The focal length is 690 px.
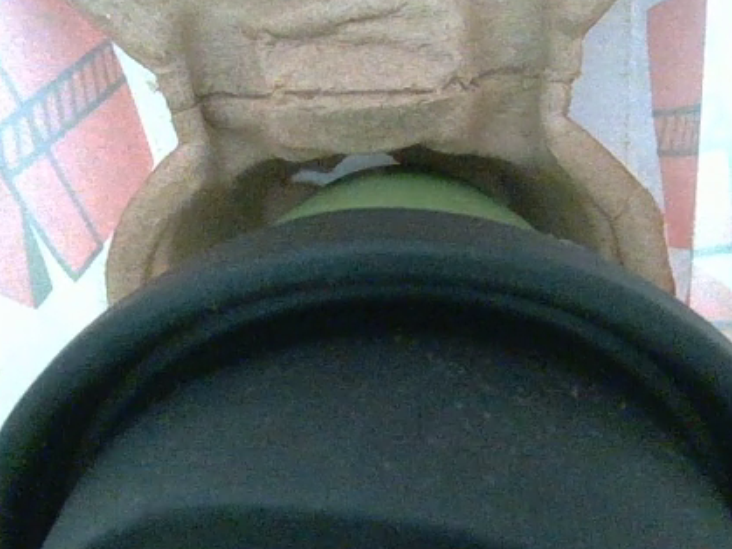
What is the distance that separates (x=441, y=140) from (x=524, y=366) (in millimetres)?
64

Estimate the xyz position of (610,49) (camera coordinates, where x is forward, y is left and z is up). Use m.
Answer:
(0.150, -0.053, 0.049)

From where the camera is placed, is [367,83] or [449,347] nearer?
[449,347]

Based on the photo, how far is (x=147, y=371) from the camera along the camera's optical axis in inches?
2.63

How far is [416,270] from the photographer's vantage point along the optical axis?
63 mm

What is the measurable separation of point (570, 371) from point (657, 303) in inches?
0.40

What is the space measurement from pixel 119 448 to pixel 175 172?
0.066 meters

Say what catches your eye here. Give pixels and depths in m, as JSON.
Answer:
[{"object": "brown pulp cup carrier", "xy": [393, 44], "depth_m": 0.112}, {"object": "takeout coffee", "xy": [393, 446], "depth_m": 0.053}]

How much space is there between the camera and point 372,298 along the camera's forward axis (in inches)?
2.53

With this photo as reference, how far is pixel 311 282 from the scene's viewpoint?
64mm

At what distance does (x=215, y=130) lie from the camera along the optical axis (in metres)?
0.120

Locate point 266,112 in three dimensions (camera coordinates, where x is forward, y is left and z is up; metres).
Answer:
(0.116, 0.016, 0.027)

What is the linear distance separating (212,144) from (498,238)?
7.0cm

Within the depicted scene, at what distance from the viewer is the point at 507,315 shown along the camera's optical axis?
0.211 feet

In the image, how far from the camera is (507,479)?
52 millimetres

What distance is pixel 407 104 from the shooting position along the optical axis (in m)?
0.113

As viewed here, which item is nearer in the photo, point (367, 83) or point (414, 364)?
point (414, 364)
